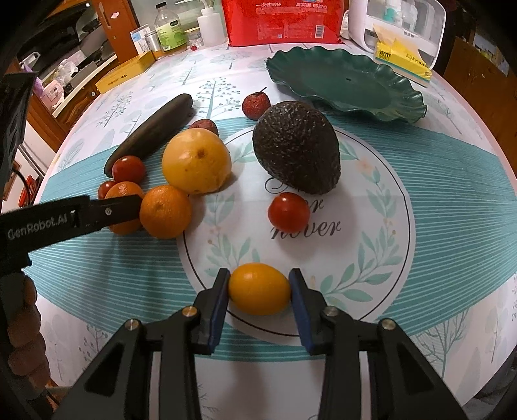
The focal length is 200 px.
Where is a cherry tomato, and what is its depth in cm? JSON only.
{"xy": [288, 212], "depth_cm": 12.2}
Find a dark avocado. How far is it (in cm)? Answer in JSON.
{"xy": [295, 140], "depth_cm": 11.2}
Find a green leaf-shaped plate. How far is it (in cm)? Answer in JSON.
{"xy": [347, 80], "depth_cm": 21.3}
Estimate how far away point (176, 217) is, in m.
0.13
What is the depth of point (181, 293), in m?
0.13
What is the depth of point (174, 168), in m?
0.12
